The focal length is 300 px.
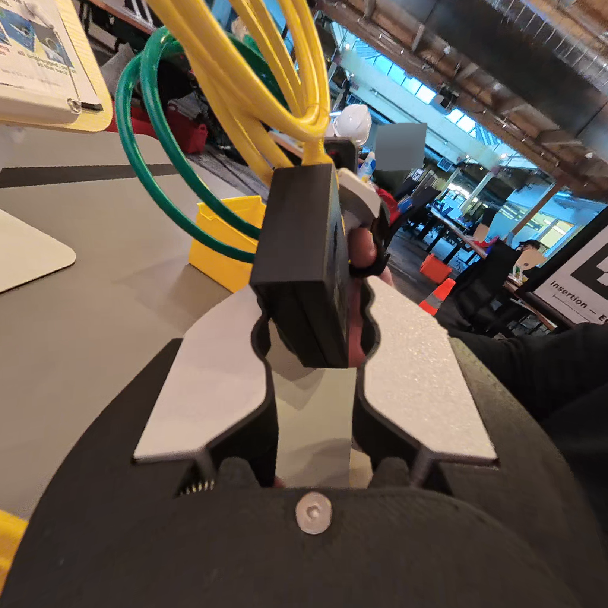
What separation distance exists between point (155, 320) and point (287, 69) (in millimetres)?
328

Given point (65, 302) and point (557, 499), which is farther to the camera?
point (65, 302)

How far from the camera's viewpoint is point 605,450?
25.8cm

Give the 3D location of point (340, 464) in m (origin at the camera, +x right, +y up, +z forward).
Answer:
(0.043, -0.186, 0.347)

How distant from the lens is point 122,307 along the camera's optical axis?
369 mm

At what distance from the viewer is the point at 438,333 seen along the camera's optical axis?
9.2cm

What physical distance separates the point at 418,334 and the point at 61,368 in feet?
1.061

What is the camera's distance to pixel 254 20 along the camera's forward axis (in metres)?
0.119

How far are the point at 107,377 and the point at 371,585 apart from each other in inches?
12.75

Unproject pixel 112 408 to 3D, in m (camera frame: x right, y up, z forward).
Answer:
(-0.045, -0.024, 0.072)

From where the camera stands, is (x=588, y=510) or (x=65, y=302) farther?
(x=65, y=302)

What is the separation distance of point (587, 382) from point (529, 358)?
61mm

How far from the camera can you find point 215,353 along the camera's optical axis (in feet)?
0.284

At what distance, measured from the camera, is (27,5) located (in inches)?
11.29

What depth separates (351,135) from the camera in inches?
66.28

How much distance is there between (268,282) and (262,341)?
21 millimetres

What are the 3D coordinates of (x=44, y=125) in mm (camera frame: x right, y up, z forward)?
(-242, 167, 291)

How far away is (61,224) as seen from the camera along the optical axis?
428 mm

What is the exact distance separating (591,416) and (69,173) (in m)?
0.813

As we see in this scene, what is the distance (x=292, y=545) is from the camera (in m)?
0.045
